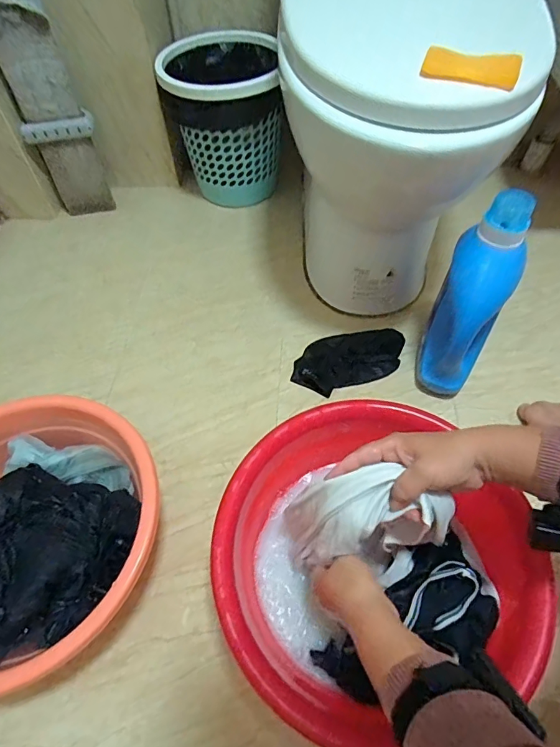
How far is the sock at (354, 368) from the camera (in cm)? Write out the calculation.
Opposite edges: (290, 380), (404, 339)
Actual size ≈ 21.2 cm
Apparent size = √((404 − 290)² + (380 − 339)²) = 121 px
Focal length ≈ 440 px
Depth = focal length × actual size / apparent size = 440 × 21.2 / 121 = 77.1 cm
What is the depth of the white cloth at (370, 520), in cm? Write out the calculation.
Opposite edges: (289, 540), (452, 497)
Actual size ≈ 18.5 cm
Apparent size = √((452 − 289)² + (540 − 497)²) = 169 px
Depth = focal length × actual size / apparent size = 440 × 18.5 / 169 = 48.2 cm
